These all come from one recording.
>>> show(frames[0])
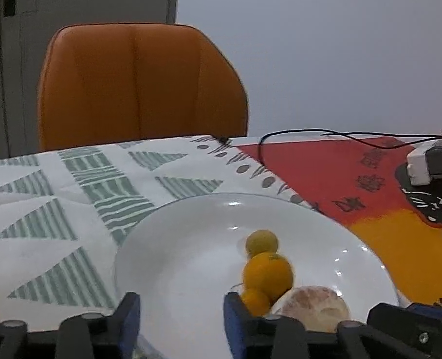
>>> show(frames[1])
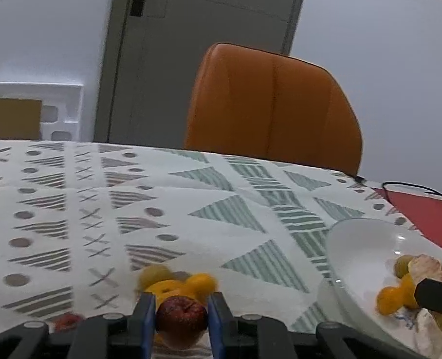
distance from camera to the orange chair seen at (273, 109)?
approximately 851 mm
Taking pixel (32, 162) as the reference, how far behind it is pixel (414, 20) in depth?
approximately 641 mm
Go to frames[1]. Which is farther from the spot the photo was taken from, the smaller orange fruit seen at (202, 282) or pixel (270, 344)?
the smaller orange fruit seen at (202, 282)
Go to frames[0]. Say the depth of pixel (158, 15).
approximately 1621 mm
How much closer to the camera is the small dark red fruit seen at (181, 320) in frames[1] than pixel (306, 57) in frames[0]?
927 mm
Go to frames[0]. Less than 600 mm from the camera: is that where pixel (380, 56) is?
no
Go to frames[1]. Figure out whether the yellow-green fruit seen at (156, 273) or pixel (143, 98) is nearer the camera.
the yellow-green fruit seen at (156, 273)
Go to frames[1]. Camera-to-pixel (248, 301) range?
approximately 272 mm
